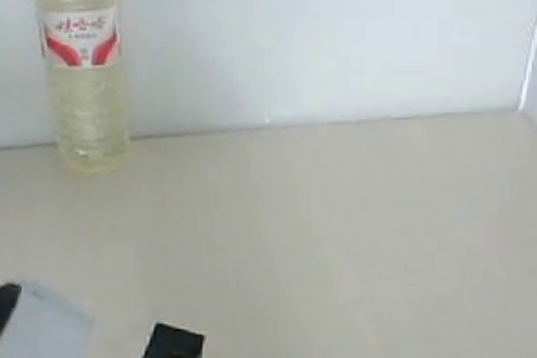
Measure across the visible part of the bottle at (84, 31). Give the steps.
Real span ~ 5.9 cm
Edges: (42, 35), (118, 28)
Apparent span = sqrt((118 - 42)**2 + (35 - 28)**2) = 76 px
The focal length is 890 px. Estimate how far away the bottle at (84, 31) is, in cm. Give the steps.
Depth = focal length * real span / apparent span = 890 * 5.9 / 76 = 69.1 cm
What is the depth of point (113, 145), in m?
0.798
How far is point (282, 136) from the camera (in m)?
0.900
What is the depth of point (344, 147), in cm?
89.0
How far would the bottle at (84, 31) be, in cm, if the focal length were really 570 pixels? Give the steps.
Depth = focal length * real span / apparent span = 570 * 5.9 / 76 = 44.2 cm
